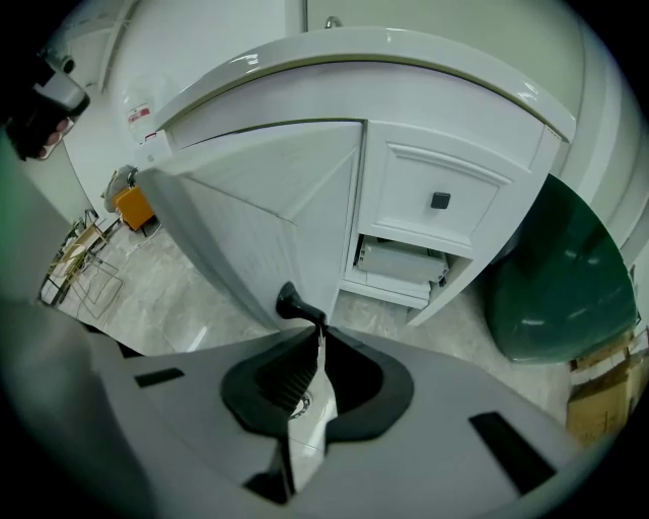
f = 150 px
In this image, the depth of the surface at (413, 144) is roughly 7.0 inches.
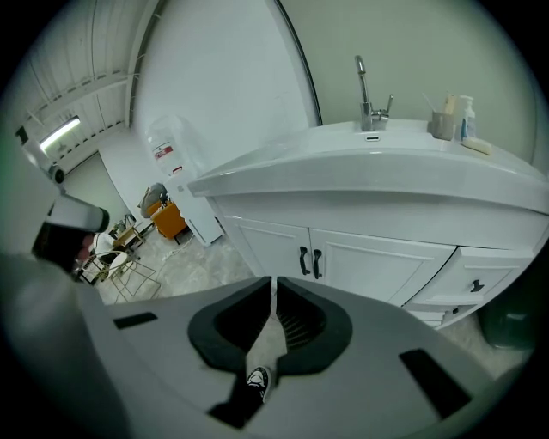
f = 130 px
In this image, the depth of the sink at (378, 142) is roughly 13.2 inches.
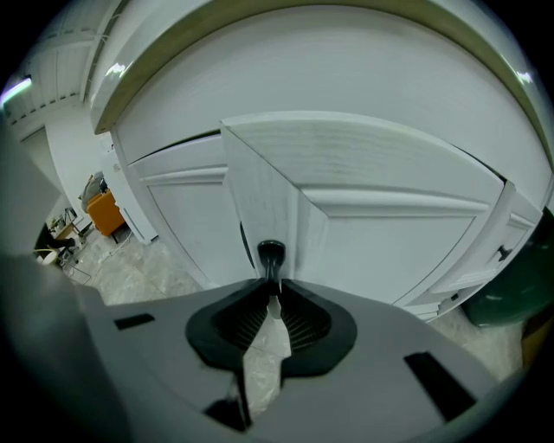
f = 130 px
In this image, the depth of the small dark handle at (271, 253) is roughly 3.9 inches.
